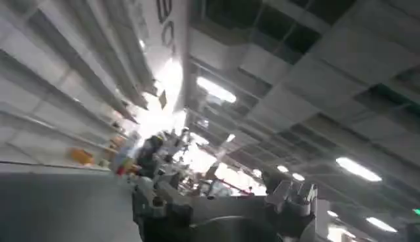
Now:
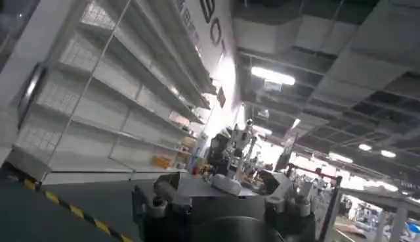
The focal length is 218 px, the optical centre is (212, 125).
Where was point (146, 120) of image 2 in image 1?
[69, 108]
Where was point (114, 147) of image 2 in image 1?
[18, 133]
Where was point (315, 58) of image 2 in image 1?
[255, 84]
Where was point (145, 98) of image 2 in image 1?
[70, 86]
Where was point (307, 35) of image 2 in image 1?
[251, 61]
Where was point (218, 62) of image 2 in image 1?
[165, 64]
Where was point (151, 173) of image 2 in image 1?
[63, 168]
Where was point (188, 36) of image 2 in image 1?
[134, 31]
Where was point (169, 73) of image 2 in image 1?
[107, 65]
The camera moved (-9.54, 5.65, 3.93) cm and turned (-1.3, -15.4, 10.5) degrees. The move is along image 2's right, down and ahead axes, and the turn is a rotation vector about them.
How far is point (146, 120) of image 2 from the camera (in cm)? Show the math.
Same point in image 1: (69, 108)
Lens distortion: small
Corrected for the turn = (69, 108) rotated by (1.3, 15.4, -10.5) degrees = (140, 124)
Shift in x = 140 - 146 = -6 px, too small to triangulate
Depth: about 276.2 cm
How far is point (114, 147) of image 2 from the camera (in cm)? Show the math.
Same point in image 1: (18, 133)
Lens distortion: small
Corrected for the turn = (18, 133) rotated by (1.3, 15.4, -10.5) degrees = (108, 152)
Shift in x = 108 - 114 = -6 px, too small to triangulate
Depth: about 227.8 cm
